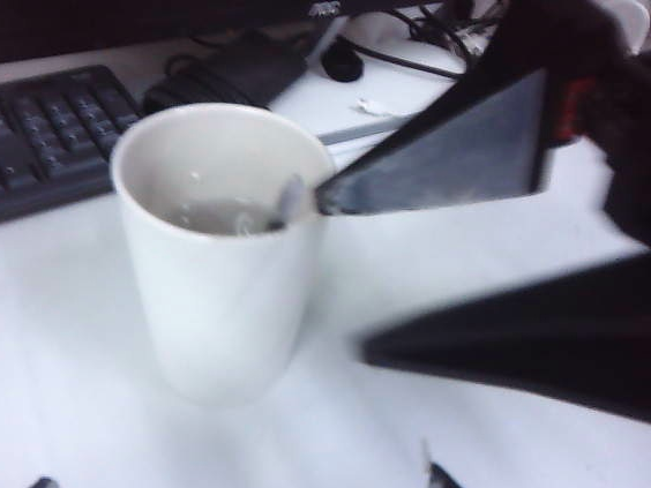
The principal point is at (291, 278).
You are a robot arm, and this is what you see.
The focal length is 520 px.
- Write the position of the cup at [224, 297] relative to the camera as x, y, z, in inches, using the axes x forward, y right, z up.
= 7.6, -1.0, -0.3
